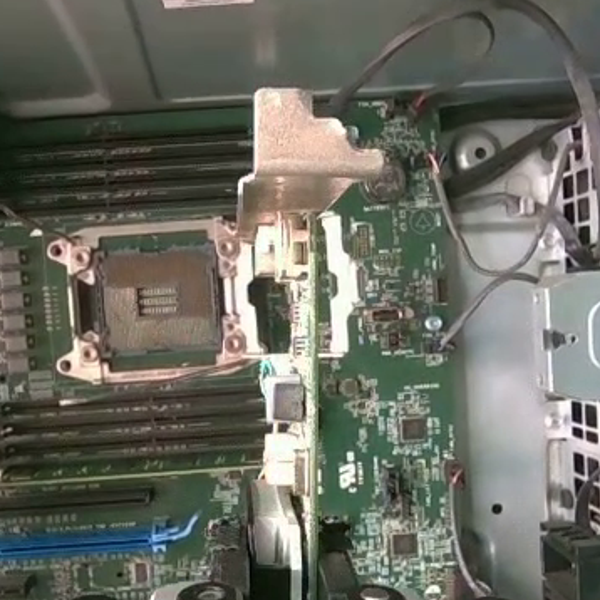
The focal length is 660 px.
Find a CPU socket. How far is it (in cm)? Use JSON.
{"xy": [156, 292], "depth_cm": 32.0}
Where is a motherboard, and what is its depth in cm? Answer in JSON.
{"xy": [86, 381], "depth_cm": 32.3}
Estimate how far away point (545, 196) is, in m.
0.343
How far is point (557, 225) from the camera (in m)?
0.328
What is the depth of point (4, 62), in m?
0.261
